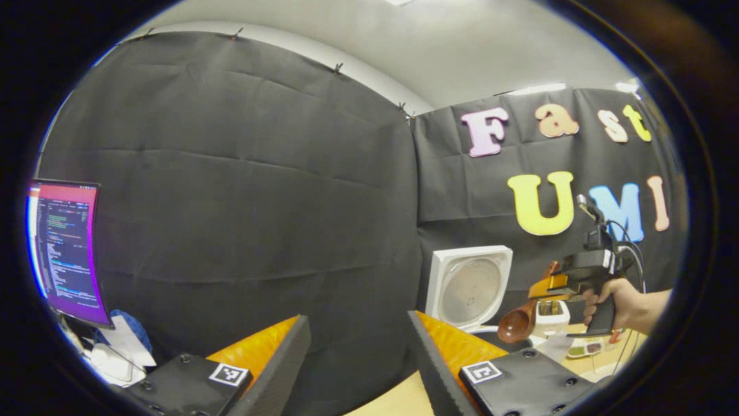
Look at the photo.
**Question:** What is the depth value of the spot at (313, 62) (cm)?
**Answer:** 90.7 centimeters

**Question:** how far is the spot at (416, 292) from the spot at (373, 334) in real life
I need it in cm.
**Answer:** 37.3 centimeters

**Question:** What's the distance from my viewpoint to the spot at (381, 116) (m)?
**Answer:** 1.301 meters

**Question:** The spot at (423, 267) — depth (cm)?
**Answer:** 120.9 centimeters

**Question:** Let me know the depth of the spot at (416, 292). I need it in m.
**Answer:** 1.147 meters

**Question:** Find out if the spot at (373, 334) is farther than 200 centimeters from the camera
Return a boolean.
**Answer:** False

